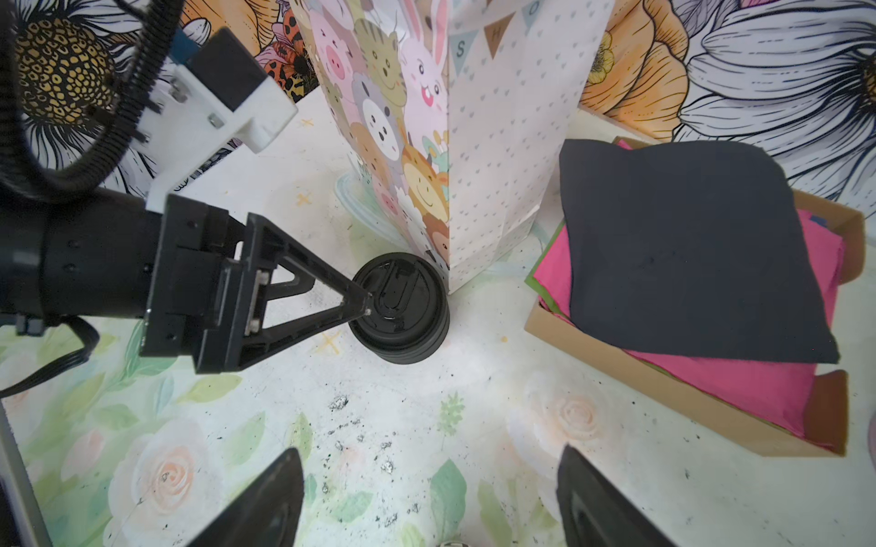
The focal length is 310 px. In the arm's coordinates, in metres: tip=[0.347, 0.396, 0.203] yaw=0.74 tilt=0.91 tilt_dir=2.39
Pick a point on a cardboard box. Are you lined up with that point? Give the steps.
Cardboard box: pixel (746, 430)
Where the gripper would land, going straight down: (452, 449)
Gap right in the picture ≈ 0.214 m
Gap up in the picture ≈ 0.015 m
Picture right, in the arm's axes = (cos(yaw), sin(yaw)) = (cos(0.74), sin(0.74)) = (0.738, 0.674)
Picture up, in the arm's axes = (-sin(yaw), cos(yaw)) = (-0.674, 0.738)
Move = gap right × picture right + gap up × picture up = 0.214 × (0.738, 0.674) + 0.015 × (-0.674, 0.738) = (0.148, 0.155) m
Goal = tip + move = (0.347, 0.396) + (0.148, 0.155) = (0.495, 0.551) m
Distance to move = √(0.148² + 0.155²) = 0.214 m
Lined up (within 0.02 m)? 0.214 ≥ 0.02, so no
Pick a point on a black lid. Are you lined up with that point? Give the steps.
Black lid: pixel (403, 331)
Where the gripper would land, going straight down: (452, 449)
Gap right in the picture ≈ -0.038 m
Gap up in the picture ≈ 0.083 m
Picture right, in the arm's axes = (cos(yaw), sin(yaw)) = (cos(0.74), sin(0.74)) = (0.738, 0.674)
Picture up, in the arm's axes = (-sin(yaw), cos(yaw)) = (-0.674, 0.738)
Move = gap right × picture right + gap up × picture up = -0.038 × (0.738, 0.674) + 0.083 × (-0.674, 0.738) = (-0.084, 0.036) m
Goal = tip + move = (0.347, 0.396) + (-0.084, 0.036) = (0.263, 0.432) m
Distance to move = √((-0.084)² + 0.036²) = 0.091 m
Lined up (within 0.02 m)? 0.091 ≥ 0.02, so no
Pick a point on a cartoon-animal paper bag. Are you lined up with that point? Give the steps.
Cartoon-animal paper bag: pixel (451, 82)
Where the gripper would land, going straight down: (452, 449)
Gap right in the picture ≈ 0.010 m
Gap up in the picture ≈ 0.137 m
Picture right, in the arm's axes = (cos(yaw), sin(yaw)) = (cos(0.74), sin(0.74)) = (0.738, 0.674)
Picture up, in the arm's axes = (-sin(yaw), cos(yaw)) = (-0.674, 0.738)
Move = gap right × picture right + gap up × picture up = 0.010 × (0.738, 0.674) + 0.137 × (-0.674, 0.738) = (-0.085, 0.108) m
Goal = tip + move = (0.347, 0.396) + (-0.085, 0.108) = (0.262, 0.504) m
Distance to move = √((-0.085)² + 0.108²) = 0.137 m
Lined up (within 0.02 m)? 0.137 ≥ 0.02, so no
